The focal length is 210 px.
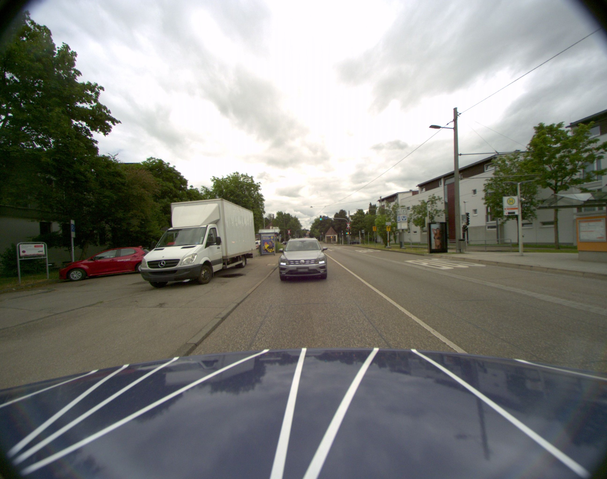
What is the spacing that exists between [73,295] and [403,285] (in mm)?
11363

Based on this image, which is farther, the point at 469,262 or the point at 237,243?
the point at 469,262

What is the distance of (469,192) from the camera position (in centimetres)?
2966

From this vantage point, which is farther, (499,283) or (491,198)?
(491,198)

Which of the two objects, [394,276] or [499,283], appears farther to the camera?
[394,276]

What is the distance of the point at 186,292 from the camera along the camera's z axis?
7037 millimetres

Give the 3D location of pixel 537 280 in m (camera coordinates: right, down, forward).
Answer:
(7.96, 1.32, 7.30)

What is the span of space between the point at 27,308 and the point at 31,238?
13.1 m

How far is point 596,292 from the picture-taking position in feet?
18.7

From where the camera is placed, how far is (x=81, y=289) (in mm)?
8586

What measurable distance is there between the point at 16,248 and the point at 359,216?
5965cm

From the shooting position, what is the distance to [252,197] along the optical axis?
4757 cm

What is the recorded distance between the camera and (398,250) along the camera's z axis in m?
21.1

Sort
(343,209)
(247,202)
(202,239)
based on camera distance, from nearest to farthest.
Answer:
1. (202,239)
2. (247,202)
3. (343,209)

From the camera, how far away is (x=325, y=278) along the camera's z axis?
8.30 metres

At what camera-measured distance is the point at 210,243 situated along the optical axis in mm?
8396

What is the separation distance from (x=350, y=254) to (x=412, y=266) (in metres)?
10.8

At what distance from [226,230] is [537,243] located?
102ft

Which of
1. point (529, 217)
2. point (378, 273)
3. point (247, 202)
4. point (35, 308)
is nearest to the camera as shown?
point (35, 308)

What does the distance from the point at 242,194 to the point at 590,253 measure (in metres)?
44.7

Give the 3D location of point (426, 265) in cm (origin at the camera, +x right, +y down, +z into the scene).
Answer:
(692, 132, 1208)

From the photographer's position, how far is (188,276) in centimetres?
685

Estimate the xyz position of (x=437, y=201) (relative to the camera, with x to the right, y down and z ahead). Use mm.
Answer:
(22042, -6651, 35458)
